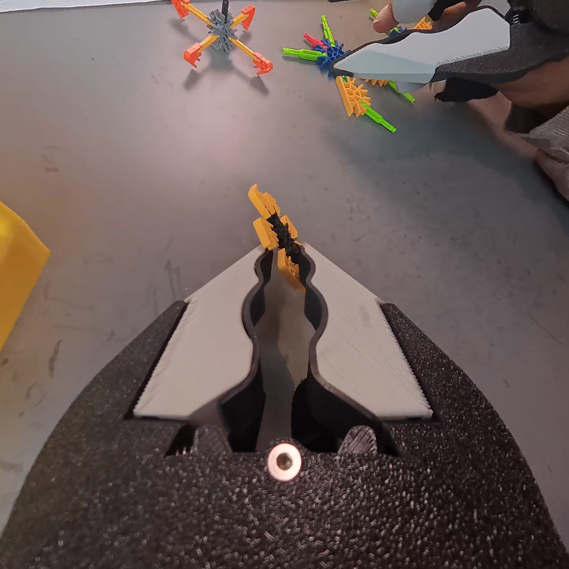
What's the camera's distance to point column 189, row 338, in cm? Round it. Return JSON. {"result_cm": 8}
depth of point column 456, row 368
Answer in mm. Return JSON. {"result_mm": 74}
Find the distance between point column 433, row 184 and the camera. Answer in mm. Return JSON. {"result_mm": 235}
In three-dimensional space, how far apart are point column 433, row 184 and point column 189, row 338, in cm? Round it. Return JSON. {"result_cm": 23}
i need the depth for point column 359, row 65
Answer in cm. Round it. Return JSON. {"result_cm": 19}
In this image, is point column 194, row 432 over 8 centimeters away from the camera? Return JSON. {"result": false}
